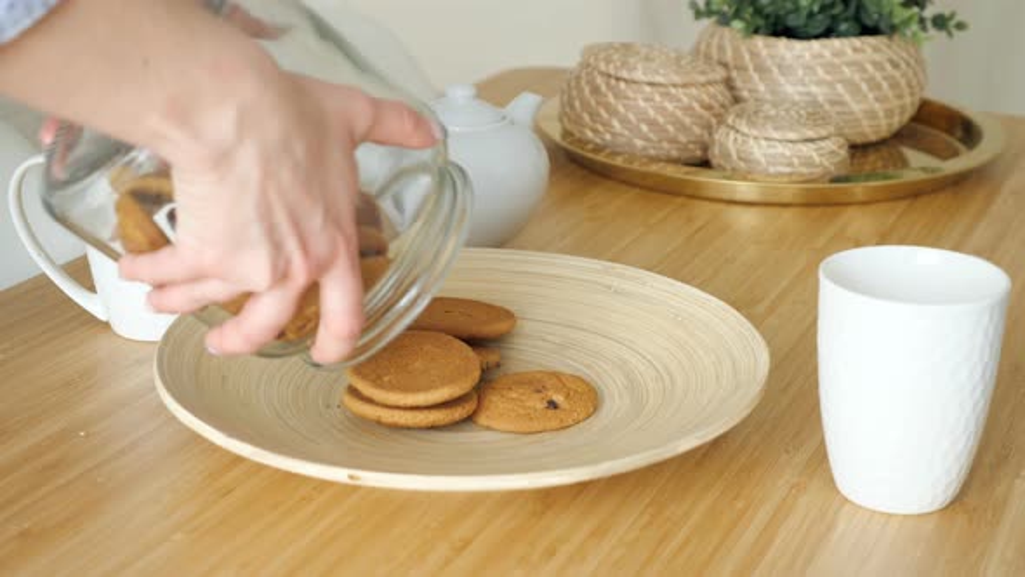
From this photo, how wide is the white ceramic mug @ (905,369)? [metres]
0.09

Longest side of the woven wicker basket @ (826,77) — how long? [metres]
0.17

In actual size, not how it looks in the picture, is the white ceramic mug @ (905,369) or the gold metal tray bigger?
gold metal tray

